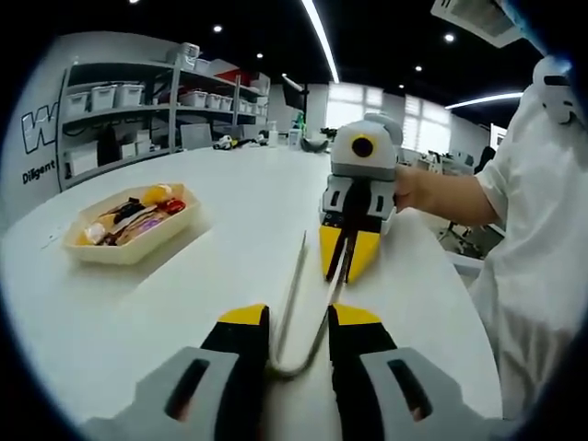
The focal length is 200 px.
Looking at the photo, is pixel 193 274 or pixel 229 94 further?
pixel 229 94

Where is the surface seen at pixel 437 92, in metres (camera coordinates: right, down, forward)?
(3.727, -3.368, 3.192)

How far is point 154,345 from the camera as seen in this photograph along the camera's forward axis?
8.0 cm

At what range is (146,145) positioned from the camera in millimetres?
1704

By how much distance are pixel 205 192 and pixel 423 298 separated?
37.1 centimetres

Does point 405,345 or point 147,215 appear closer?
point 405,345

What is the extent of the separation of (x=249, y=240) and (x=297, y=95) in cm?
212.4

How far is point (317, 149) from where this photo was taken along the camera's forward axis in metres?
1.10

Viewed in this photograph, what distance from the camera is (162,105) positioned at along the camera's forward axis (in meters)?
1.57

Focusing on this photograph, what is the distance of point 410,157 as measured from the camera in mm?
4349

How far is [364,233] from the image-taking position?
0.17 meters

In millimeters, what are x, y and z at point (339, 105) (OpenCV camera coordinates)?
(1258, -3220, 4653)

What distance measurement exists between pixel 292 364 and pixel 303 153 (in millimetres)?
1062

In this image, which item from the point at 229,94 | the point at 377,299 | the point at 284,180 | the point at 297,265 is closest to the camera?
the point at 377,299

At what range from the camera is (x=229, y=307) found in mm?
125

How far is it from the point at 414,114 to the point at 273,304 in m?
6.03

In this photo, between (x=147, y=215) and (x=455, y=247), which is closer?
(x=147, y=215)

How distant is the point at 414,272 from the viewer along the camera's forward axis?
17.0cm

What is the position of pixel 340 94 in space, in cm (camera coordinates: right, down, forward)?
(128.3, -353.5, 451.1)

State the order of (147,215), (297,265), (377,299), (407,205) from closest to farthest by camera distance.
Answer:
(377,299), (297,265), (147,215), (407,205)

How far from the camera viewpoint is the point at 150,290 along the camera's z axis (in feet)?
0.40

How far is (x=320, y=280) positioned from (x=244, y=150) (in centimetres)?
101.8

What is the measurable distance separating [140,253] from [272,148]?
1153 millimetres
